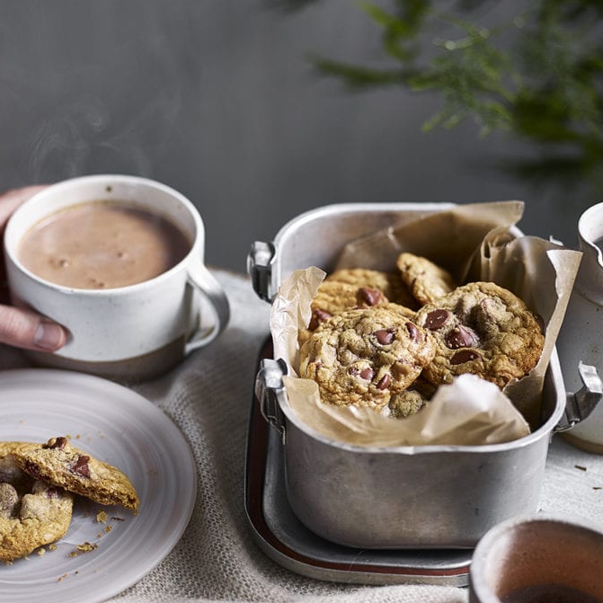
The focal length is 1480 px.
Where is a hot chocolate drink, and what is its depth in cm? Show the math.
Position in the image: (102, 246)
Edge pixels: (18, 250), (189, 241)
Span in pixels = √((189 - 18)² + (250 - 241)²) = 171 px
Real span ≈ 9.1 cm
Distance from the camera = focal length × real span / span in pixels = 1480 × 9.1 / 171 = 78.8 cm
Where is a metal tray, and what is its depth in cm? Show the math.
Position in the image: (315, 547)
Edge pixels: (245, 474), (463, 585)
Span in pixels = √((463 - 245)² + (585 - 474)²) = 245 px
Real span ≈ 11.1 cm
Distance from the camera = focal length × real span / span in pixels = 1480 × 11.1 / 245 = 67.1 cm
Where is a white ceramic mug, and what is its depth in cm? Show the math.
Position in the image: (122, 310)
Edge pixels: (20, 206), (198, 348)
Span in pixels = √((198 - 20)² + (348 - 206)²) = 228 px
Real span ≈ 11.7 cm
Distance from the camera = focal length × real span / span in pixels = 1480 × 11.7 / 228 = 75.9 cm
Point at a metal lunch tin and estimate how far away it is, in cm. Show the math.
Position in the image: (410, 472)
Edge pixels: (267, 243), (474, 542)
Span in pixels = √((474 - 267)² + (542 - 243)²) = 364 px
Real span ≈ 15.9 cm
Distance from the camera = focal length × real span / span in pixels = 1480 × 15.9 / 364 = 64.6 cm
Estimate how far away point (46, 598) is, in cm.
64.8
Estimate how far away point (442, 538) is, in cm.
65.5
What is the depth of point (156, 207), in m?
0.806
